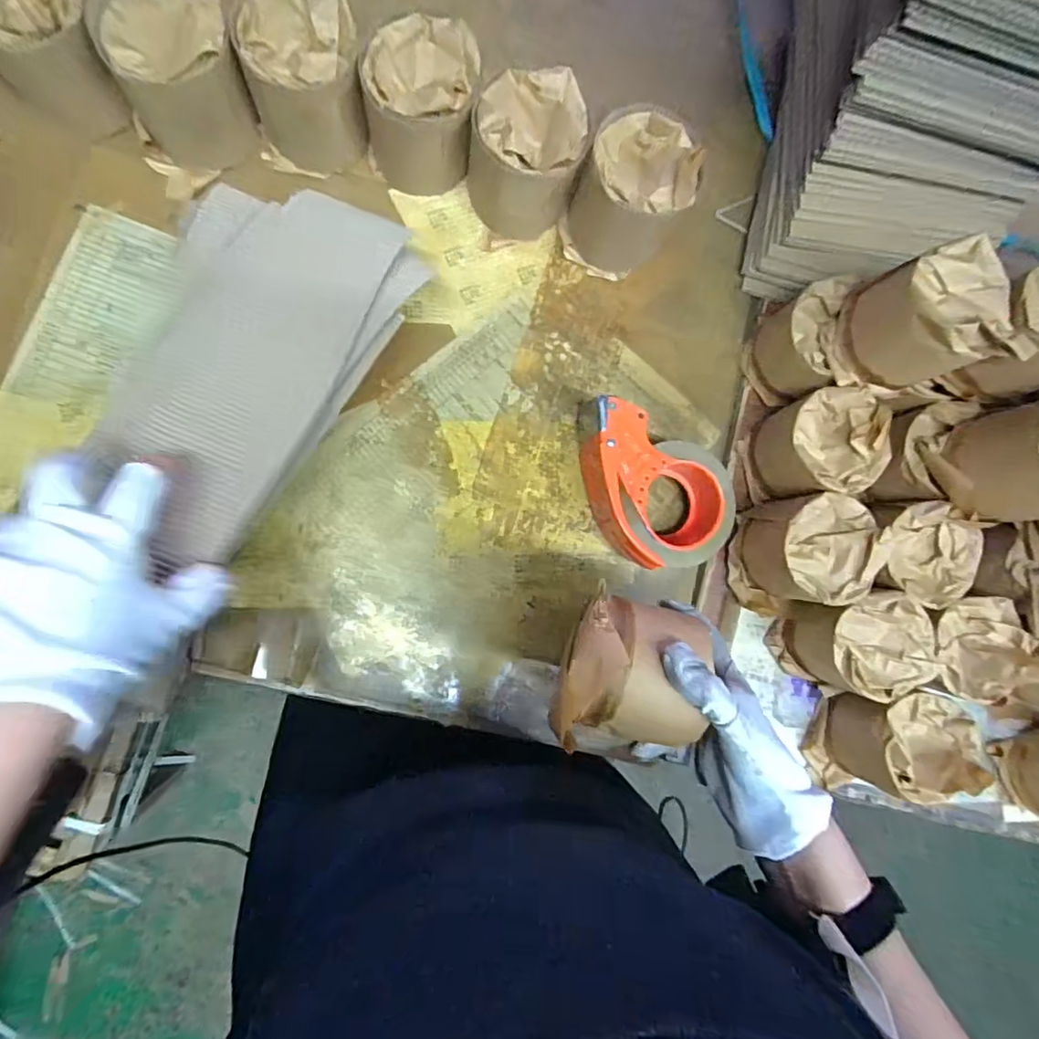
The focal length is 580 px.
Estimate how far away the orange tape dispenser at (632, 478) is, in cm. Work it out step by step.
Edges: (638, 406), (639, 566)
Actual size ≈ 14.6 cm
Apparent size = sqrt((639 - 638)^2 + (566 - 406)^2) = 160 px
Distance from the camera = focal length * actual size / apparent size = 580 * 14.6 / 160 = 52.9 cm
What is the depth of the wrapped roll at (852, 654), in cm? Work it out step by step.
Edges: (767, 648), (934, 626)
Actual size ≈ 15.6 cm
Apparent size = sqrt((934 - 767)^2 + (648 - 626)^2) = 168 px
Distance from the camera = focal length * actual size / apparent size = 580 * 15.6 / 168 = 53.9 cm
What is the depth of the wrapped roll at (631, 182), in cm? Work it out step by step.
Edges: (668, 113), (604, 276)
Actual size ≈ 16.1 cm
Apparent size = sqrt((668 - 604)^2 + (276 - 113)^2) = 175 px
Distance from the camera = focal length * actual size / apparent size = 580 * 16.1 / 175 = 53.4 cm
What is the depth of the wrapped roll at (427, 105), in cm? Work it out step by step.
Edges: (429, 14), (401, 192)
Actual size ≈ 15.7 cm
Apparent size = sqrt((429 - 401)^2 + (192 - 14)^2) = 180 px
Distance from the camera = focal length * actual size / apparent size = 580 * 15.7 / 180 = 50.6 cm
